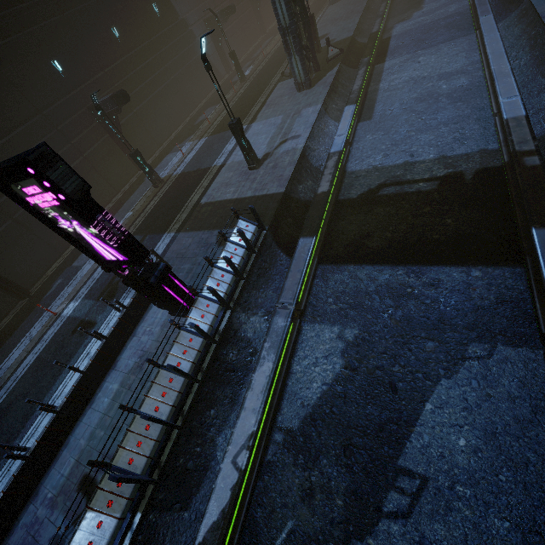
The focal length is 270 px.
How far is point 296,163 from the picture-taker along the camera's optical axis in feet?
43.4

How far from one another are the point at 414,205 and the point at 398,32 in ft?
67.3

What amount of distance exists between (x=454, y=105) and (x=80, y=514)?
67.0ft

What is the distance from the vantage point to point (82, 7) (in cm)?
1795

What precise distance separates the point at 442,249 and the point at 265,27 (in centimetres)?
4300

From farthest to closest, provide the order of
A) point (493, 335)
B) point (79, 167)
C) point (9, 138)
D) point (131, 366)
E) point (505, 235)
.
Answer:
point (79, 167) > point (9, 138) > point (131, 366) > point (505, 235) > point (493, 335)

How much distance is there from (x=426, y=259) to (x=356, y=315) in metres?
2.89

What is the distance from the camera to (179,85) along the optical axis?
25.2 meters

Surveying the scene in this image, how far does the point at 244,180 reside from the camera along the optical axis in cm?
1413

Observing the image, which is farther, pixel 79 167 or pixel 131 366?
pixel 79 167

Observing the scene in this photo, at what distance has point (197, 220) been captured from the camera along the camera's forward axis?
1351 centimetres

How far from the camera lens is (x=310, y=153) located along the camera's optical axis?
14.1 metres

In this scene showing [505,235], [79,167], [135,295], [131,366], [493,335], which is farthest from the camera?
[79,167]

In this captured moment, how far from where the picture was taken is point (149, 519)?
6348mm

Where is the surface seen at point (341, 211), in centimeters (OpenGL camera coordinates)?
(293, 257, -1150)

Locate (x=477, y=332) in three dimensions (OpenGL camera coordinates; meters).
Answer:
(5.17, -1.52, -6.88)

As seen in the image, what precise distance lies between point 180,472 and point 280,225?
8784 mm

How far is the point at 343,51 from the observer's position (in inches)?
787

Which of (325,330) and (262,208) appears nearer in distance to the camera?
(325,330)

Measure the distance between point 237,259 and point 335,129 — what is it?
35.6 feet

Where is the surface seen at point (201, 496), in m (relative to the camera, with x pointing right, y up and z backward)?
(-1.78, -5.60, -6.82)

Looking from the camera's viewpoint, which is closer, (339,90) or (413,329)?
(413,329)

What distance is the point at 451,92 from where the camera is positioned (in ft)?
45.0
